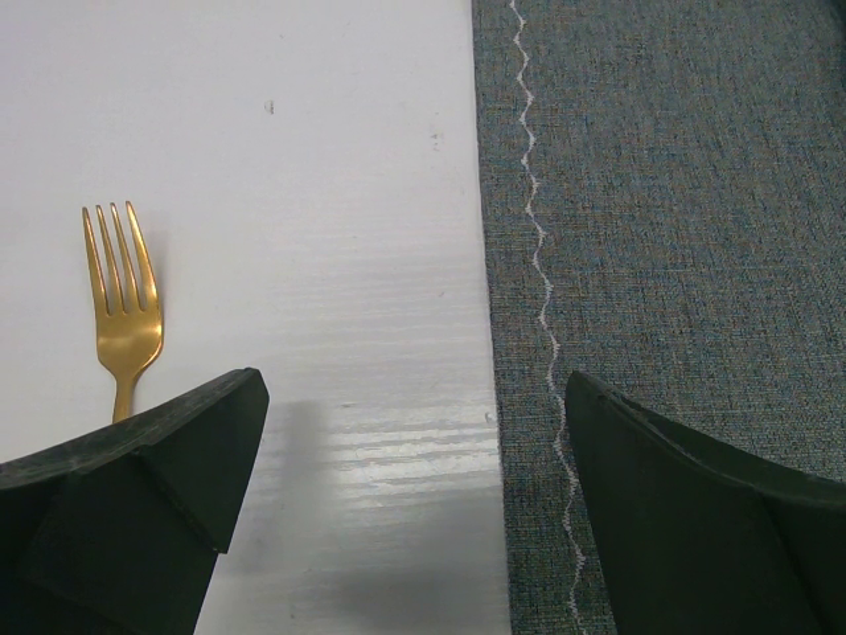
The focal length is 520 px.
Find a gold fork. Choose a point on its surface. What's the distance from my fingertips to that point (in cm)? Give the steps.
Where the fingertips would meet: pixel (412, 379), depth ≈ 15.0 cm
Gold fork: pixel (127, 316), depth ≈ 18.8 cm
Forward = object depth - fingertip depth = 18.8 - 15.0 = 3.8 cm
Right of the fingertips ≈ -10.6 cm
Down from the fingertips ≈ -1.8 cm
Total distance = √(forward² + right² + down²) = √(3.8² + (-10.6)² + (-1.8)²) = 11.4 cm
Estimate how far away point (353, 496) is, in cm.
17.0
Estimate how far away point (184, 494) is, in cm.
10.5
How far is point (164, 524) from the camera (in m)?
0.10
